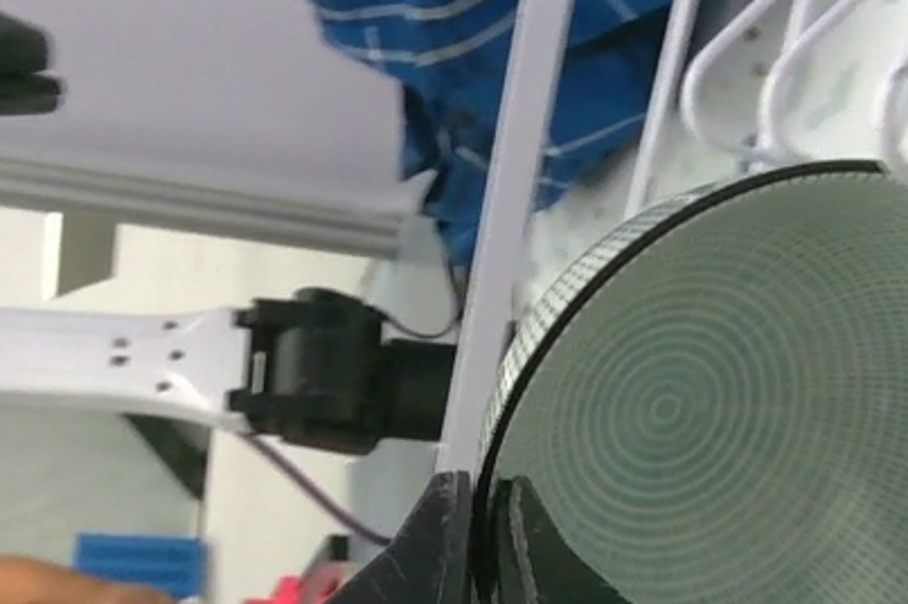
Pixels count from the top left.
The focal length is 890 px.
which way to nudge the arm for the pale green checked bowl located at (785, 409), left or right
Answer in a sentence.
Relative to the gripper, the pale green checked bowl located at (785, 409) is on the right.

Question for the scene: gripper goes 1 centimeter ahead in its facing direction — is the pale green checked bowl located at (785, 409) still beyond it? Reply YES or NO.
YES

